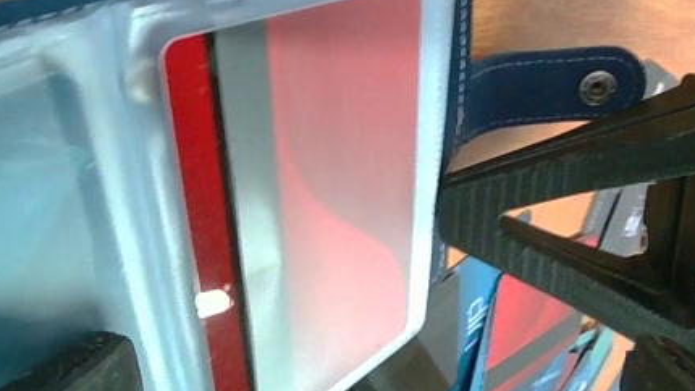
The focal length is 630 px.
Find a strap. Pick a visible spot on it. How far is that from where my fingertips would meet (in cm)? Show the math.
Where the fingertips would meet: at (379, 369), depth ≈ 9.5 cm
Strap: at (571, 84), depth ≈ 16.3 cm
Forward = object depth - fingertip depth = 16.3 - 9.5 = 6.8 cm
Right of the fingertips ≈ 5.0 cm
Down from the fingertips ≈ -4.9 cm
Straight-line distance = sqrt(forward^2 + right^2 + down^2) = sqrt(6.8^2 + 5.0^2 + (-4.9)^2) = 9.8 cm
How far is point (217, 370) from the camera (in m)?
0.111
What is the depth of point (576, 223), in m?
0.263
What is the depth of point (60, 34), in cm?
7.7
